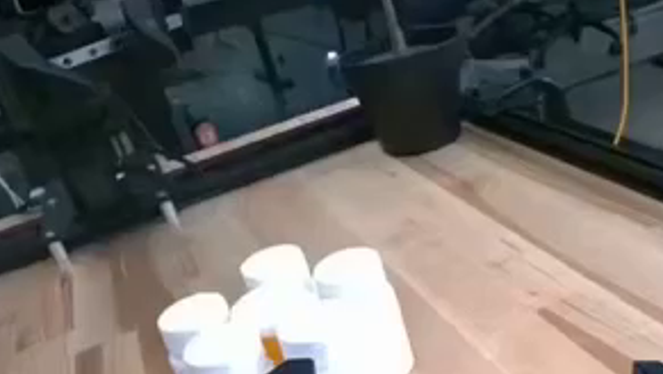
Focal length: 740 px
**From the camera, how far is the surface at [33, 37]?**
Maybe 55.1 centimeters.

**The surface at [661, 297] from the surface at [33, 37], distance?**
My estimate is 45.2 centimeters.

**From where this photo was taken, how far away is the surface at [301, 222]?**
I'd estimate 64.9 centimeters.

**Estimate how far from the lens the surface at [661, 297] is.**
39.7 centimeters from the camera.

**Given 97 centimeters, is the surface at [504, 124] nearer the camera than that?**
yes

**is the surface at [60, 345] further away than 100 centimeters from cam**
no

